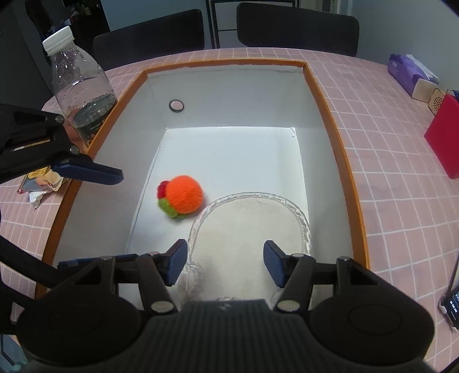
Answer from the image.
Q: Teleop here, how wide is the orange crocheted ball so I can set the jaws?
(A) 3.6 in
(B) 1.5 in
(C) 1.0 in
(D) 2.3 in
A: B
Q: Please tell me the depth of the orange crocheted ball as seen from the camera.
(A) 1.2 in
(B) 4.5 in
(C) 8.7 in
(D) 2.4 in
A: C
